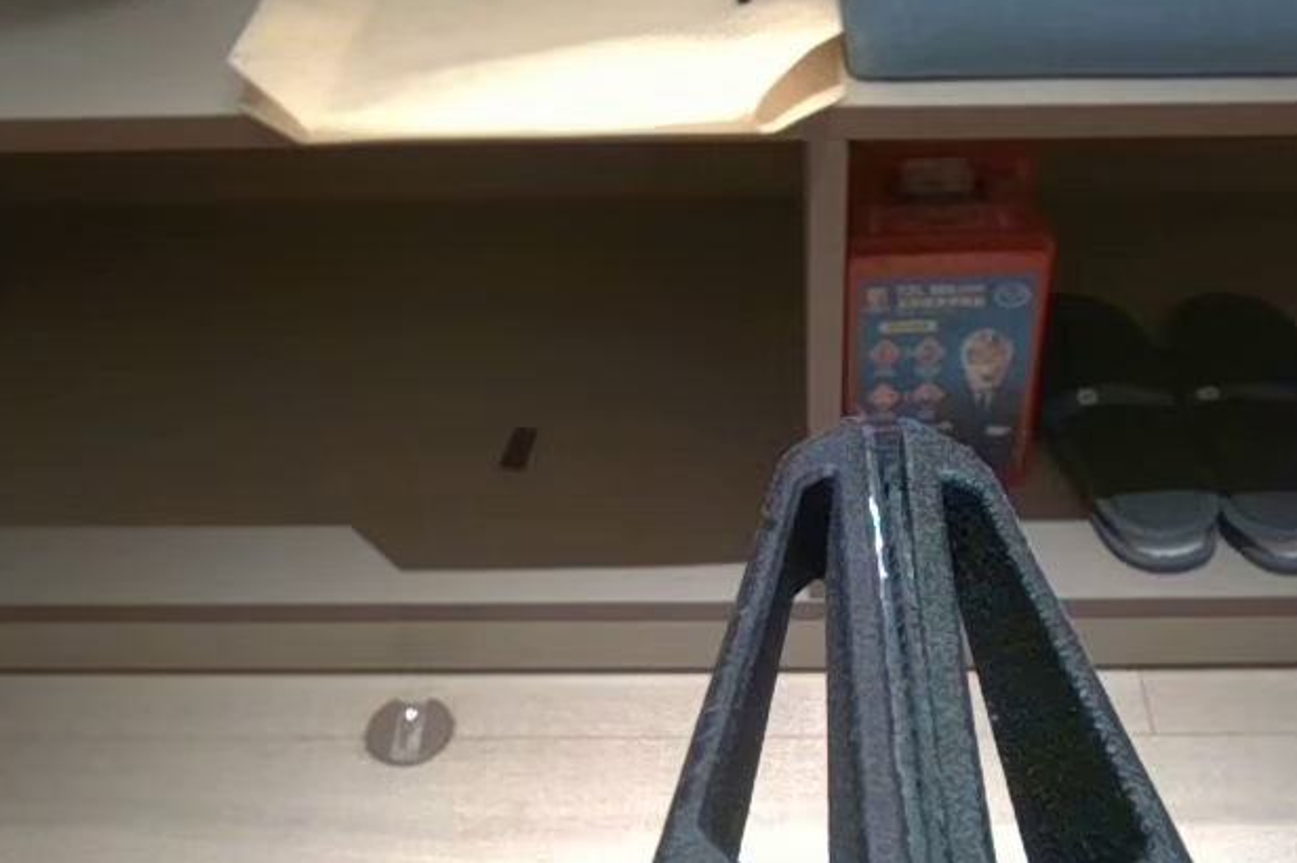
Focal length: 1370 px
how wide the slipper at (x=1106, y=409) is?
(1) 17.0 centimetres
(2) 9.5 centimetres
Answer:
2
